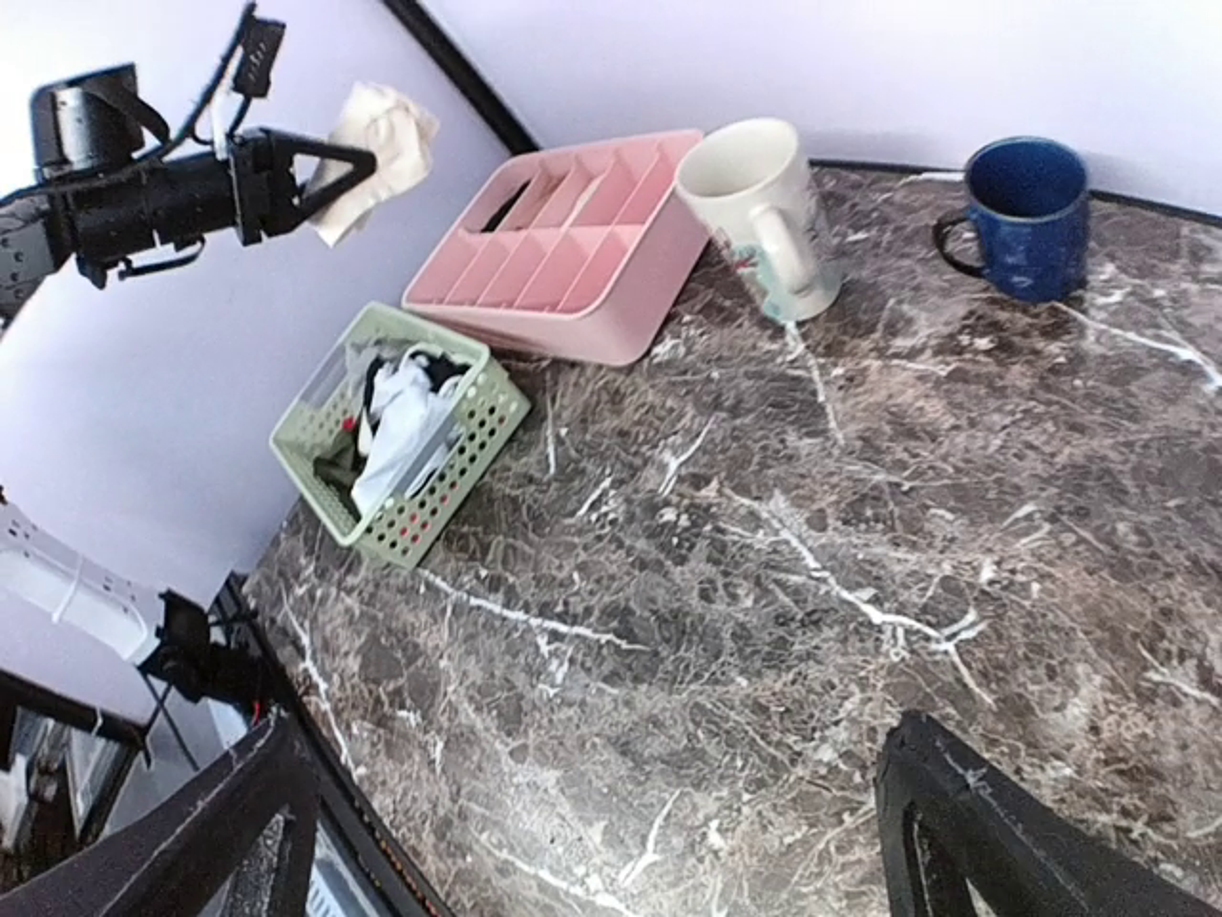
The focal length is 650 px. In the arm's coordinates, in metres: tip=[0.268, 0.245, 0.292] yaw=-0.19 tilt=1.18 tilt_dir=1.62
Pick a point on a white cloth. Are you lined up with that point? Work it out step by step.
White cloth: pixel (384, 123)
Going straight down, the gripper lands at: (863, 846)
Gap right in the picture ≈ -0.151 m
Gap up in the picture ≈ 0.403 m
Picture right, in the arm's axes = (cos(yaw), sin(yaw)) = (cos(-0.19), sin(-0.19)) = (0.982, -0.189)
Picture up, in the arm's axes = (-sin(yaw), cos(yaw)) = (0.189, 0.982)
Move = gap right × picture right + gap up × picture up = -0.151 × (0.982, -0.189) + 0.403 × (0.189, 0.982) = (-0.072, 0.424) m
Goal = tip + move = (0.268, 0.245) + (-0.072, 0.424) = (0.196, 0.669) m
Length of the move = √((-0.072)² + 0.424²) = 0.430 m
Lined up (within 0.02 m)? 0.430 ≥ 0.02, so no
